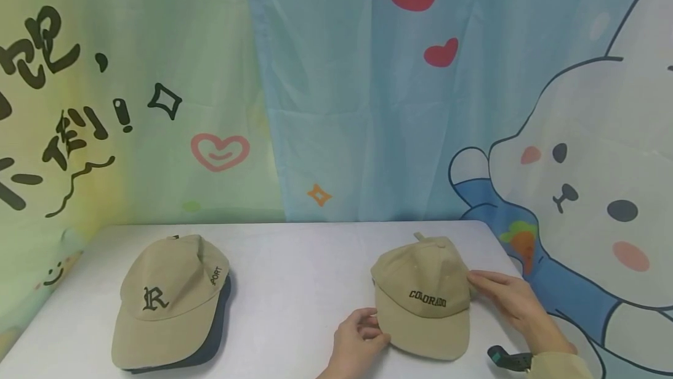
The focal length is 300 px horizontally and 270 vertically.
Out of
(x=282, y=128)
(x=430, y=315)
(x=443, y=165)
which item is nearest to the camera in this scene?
(x=430, y=315)

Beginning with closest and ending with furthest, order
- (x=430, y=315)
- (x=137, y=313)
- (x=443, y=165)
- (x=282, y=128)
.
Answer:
(x=137, y=313), (x=430, y=315), (x=282, y=128), (x=443, y=165)

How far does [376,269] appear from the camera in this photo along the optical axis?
610 millimetres

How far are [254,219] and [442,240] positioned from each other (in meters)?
0.454

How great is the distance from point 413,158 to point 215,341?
0.561m

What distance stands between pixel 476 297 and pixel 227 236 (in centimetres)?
56.2

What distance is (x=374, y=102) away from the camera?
572 mm

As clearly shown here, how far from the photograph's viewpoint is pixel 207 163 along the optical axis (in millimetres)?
665

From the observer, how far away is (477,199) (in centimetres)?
79.2

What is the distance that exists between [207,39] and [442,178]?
1.902 ft

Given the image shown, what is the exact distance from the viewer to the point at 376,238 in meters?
0.744

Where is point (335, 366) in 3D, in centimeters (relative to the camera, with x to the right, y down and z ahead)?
(-0.2, 29.2, 43.9)

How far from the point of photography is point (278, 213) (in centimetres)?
76.9

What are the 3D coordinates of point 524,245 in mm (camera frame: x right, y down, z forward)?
(436, 147, 738)

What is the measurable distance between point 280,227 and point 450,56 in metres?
0.539

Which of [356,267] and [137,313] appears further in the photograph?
[356,267]

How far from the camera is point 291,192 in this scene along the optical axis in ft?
2.396

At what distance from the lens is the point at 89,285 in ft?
1.977

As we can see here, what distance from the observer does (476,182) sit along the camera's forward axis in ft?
2.477

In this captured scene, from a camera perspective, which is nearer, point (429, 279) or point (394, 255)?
point (429, 279)

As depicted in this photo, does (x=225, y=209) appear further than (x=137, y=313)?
Yes

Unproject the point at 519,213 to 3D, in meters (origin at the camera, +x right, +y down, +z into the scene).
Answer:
(0.404, 0.061, 0.706)

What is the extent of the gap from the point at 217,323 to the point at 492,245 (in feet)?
2.027
